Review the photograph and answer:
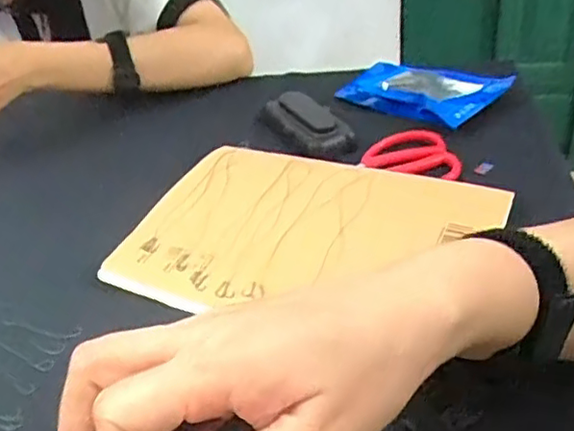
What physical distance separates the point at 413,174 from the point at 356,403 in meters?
0.320

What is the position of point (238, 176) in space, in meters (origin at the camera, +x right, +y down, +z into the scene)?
(-0.041, -0.033, 0.523)

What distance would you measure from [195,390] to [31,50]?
55.4 cm

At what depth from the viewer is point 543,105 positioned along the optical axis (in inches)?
66.41

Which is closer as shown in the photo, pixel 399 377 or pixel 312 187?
pixel 399 377

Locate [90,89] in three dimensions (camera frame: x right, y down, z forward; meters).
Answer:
(-0.214, -0.137, 0.670)

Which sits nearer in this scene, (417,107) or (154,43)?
(417,107)

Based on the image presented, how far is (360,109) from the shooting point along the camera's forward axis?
2.062 ft

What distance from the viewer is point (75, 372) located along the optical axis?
0.224 meters

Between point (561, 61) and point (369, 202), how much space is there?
1254 millimetres

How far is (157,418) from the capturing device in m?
0.202

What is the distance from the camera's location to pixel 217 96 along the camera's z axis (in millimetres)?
695

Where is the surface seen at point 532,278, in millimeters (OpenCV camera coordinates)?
(101, 26, 254)

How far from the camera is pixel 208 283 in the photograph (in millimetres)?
430

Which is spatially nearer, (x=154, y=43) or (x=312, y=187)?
(x=312, y=187)

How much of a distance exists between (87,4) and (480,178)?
569 mm

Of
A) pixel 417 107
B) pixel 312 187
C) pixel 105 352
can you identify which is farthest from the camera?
pixel 417 107

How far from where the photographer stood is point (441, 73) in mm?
625

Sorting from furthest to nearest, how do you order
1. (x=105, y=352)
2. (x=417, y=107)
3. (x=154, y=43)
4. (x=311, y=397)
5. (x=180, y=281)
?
1. (x=154, y=43)
2. (x=417, y=107)
3. (x=180, y=281)
4. (x=105, y=352)
5. (x=311, y=397)

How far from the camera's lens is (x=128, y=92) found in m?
0.673

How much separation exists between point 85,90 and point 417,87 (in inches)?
14.02

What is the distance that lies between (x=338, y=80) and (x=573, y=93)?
1247mm

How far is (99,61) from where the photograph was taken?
649 millimetres
